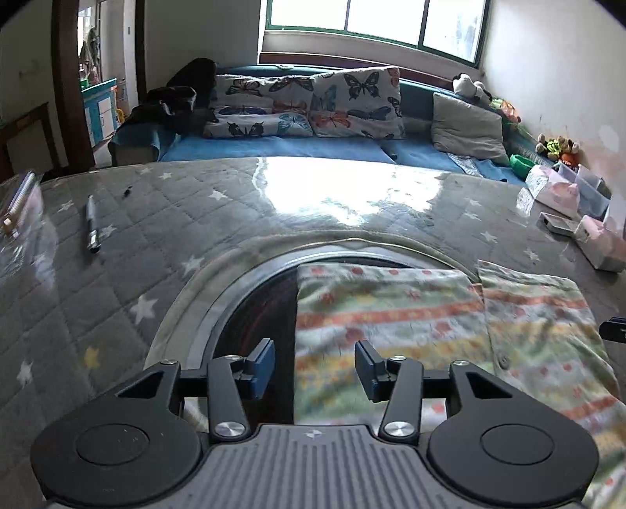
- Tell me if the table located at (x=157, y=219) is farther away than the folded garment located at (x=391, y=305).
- Yes
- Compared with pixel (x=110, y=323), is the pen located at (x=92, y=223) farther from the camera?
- Yes
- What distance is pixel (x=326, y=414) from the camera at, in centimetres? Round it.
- 16 centimetres
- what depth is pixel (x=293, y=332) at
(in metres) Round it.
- 0.21 metres
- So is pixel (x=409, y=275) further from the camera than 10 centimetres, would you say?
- Yes
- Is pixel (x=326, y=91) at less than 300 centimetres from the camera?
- Yes
